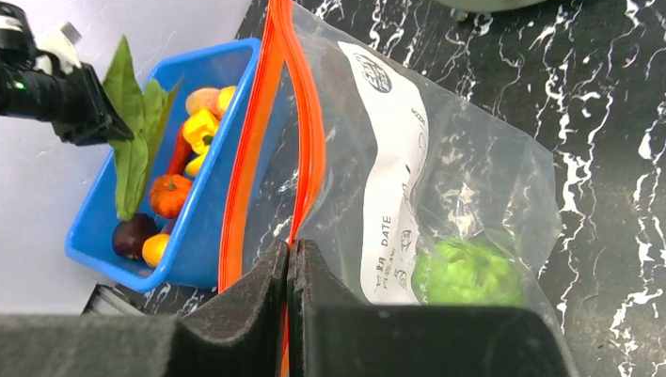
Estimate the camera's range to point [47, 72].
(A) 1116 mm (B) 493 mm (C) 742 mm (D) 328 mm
B
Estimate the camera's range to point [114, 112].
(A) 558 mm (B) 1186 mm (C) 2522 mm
A
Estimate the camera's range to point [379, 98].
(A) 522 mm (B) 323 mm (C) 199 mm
C
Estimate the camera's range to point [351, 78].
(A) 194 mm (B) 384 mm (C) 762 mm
A
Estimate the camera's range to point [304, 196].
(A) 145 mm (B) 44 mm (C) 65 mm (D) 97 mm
A
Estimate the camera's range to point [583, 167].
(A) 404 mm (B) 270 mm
A
